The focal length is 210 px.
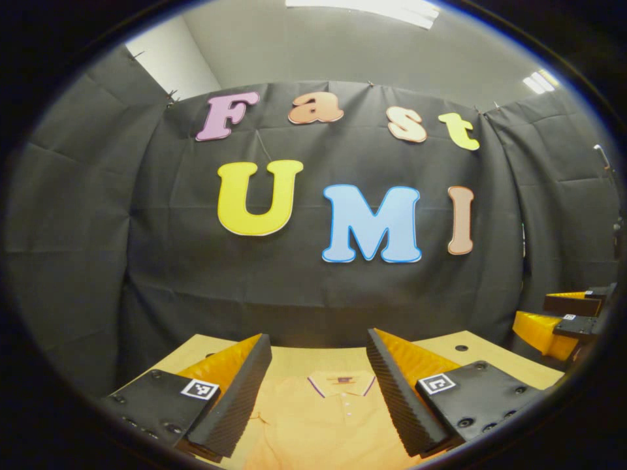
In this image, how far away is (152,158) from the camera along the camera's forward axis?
0.781m

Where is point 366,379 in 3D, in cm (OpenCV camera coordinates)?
(15.4, 47.4, 45.2)

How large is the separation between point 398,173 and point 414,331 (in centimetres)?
76.2

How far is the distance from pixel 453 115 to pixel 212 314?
1.684 metres

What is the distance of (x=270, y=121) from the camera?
0.814 meters

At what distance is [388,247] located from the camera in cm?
74.8

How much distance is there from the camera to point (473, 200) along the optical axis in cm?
77.5

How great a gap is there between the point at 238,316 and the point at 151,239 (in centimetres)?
56.0

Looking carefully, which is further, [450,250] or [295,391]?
[450,250]

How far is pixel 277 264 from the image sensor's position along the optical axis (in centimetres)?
76.5

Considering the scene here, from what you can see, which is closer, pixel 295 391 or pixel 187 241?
pixel 295 391

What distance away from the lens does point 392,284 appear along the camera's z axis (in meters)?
0.739

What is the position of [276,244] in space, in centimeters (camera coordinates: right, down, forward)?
(-13.8, 4.0, 77.1)

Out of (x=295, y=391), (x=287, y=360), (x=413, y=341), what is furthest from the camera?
(x=413, y=341)

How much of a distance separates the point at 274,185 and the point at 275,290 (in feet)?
1.501

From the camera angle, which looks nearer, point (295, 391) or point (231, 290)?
point (295, 391)

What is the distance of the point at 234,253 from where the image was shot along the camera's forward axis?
758 millimetres

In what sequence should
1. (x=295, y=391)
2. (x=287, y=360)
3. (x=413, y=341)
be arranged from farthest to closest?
(x=413, y=341), (x=287, y=360), (x=295, y=391)

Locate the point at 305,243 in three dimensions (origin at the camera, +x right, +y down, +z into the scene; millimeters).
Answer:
(-28, 37, 777)

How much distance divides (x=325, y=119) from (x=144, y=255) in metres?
1.098

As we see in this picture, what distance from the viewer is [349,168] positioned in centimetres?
79.3

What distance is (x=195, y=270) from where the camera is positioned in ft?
2.435

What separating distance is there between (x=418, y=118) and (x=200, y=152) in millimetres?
1089
